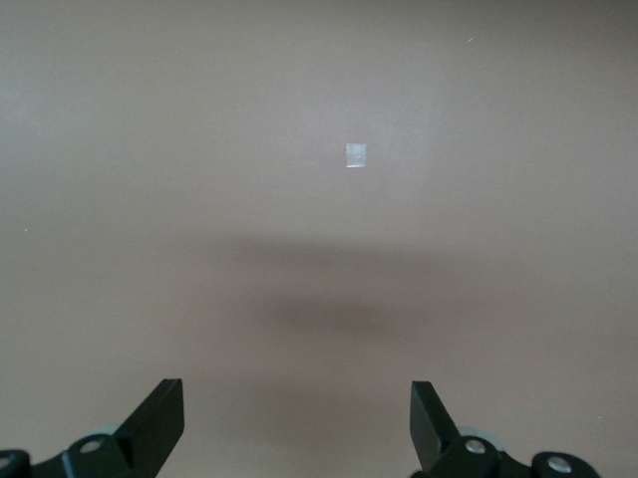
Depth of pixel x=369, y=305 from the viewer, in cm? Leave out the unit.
52.7
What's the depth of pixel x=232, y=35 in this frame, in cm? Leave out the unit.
48.1
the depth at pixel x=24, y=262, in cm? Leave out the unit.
55.4
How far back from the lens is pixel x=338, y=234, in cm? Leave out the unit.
51.4
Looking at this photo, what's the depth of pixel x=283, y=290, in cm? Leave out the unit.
53.3
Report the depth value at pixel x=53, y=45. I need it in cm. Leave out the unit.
49.9
